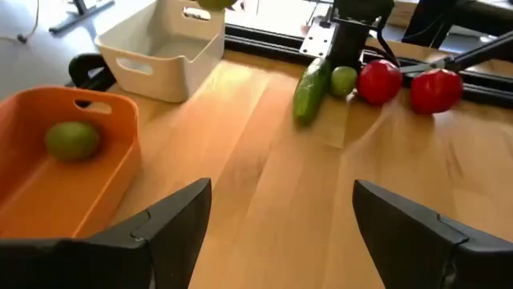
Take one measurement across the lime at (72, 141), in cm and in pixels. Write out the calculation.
Actual span ≈ 4.6 cm
Opposite edges: (72, 121), (72, 160)
Span in the image = 160 − 121 = 39 px
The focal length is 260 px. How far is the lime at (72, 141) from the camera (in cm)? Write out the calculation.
Distance = focal length × actual span ÷ span in the image = 260 × 4.6 ÷ 39 = 30.7 cm
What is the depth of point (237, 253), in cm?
25.8
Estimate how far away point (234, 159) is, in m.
0.335
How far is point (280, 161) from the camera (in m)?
0.336
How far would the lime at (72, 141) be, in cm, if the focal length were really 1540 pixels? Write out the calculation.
Distance = focal length × actual span ÷ span in the image = 1540 × 4.6 ÷ 39 = 181.6 cm
